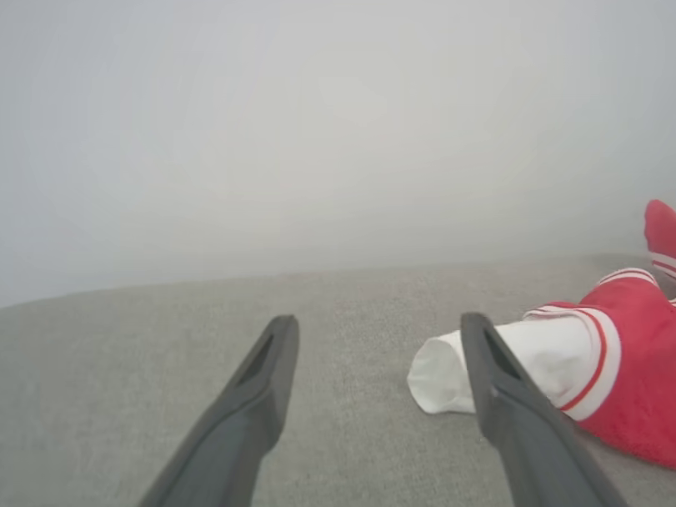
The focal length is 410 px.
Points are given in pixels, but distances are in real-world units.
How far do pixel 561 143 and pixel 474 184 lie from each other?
13.6 cm

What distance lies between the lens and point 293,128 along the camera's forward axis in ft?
1.60

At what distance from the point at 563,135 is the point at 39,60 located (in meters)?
0.61

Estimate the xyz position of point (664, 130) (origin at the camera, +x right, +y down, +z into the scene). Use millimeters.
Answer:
(486, -185, 561)

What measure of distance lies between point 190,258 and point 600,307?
0.48m

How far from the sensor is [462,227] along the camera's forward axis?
1.962 feet

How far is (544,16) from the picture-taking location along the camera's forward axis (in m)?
0.46

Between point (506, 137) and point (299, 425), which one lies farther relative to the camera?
point (506, 137)

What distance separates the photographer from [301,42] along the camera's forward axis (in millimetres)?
441

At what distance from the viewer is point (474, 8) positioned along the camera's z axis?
44.5cm

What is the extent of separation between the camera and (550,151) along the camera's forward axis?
0.55 meters

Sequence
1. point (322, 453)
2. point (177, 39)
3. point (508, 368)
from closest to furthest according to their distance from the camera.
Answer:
1. point (508, 368)
2. point (322, 453)
3. point (177, 39)

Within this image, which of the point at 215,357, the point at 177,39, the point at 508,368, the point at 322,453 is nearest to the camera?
the point at 508,368

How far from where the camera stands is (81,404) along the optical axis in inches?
10.88

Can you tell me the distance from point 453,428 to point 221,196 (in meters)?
0.39

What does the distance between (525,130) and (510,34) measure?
4.86 inches

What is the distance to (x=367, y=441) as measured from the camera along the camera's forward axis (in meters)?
0.24

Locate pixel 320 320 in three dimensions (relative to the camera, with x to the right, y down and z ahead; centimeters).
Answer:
(-1.4, 5.3, 33.2)

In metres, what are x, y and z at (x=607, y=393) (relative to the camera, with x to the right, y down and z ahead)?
(0.145, 0.076, 0.206)

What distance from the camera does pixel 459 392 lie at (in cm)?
23.8

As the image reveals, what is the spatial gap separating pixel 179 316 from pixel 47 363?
0.09m

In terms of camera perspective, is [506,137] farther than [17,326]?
Yes

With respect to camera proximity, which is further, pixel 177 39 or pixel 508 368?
pixel 177 39
